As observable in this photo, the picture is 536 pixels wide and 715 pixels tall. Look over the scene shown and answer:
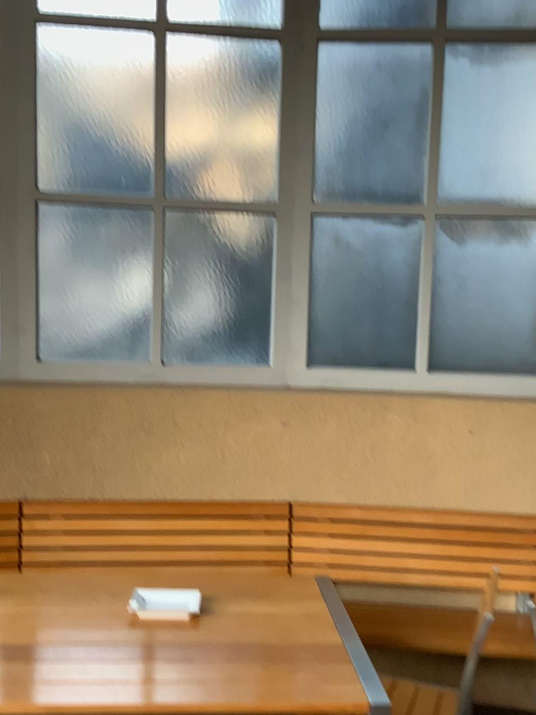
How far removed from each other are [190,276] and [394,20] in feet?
4.40

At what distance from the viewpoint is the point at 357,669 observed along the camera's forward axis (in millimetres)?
2132

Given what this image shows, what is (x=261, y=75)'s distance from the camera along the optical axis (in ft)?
12.1

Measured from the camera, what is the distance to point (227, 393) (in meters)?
3.65

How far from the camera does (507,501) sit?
3.58 meters

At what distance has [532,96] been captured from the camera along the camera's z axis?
364 centimetres

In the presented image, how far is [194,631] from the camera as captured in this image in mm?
2311

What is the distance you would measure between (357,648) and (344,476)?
1432mm

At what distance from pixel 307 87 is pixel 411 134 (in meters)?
0.47

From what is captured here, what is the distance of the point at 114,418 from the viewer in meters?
3.61

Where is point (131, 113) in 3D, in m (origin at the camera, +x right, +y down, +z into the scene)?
(-0.56, -1.00, 3.64)

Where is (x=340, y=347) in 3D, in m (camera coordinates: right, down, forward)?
(0.31, -0.04, 3.79)

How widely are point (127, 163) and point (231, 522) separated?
1538mm

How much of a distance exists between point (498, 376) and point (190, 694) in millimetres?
2188

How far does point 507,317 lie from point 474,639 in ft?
5.72

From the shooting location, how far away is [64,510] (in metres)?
3.52

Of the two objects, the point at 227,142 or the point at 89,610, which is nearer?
the point at 89,610

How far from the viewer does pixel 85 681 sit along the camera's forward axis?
6.46ft

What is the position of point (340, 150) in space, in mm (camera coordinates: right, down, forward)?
(305, -870, 3750)
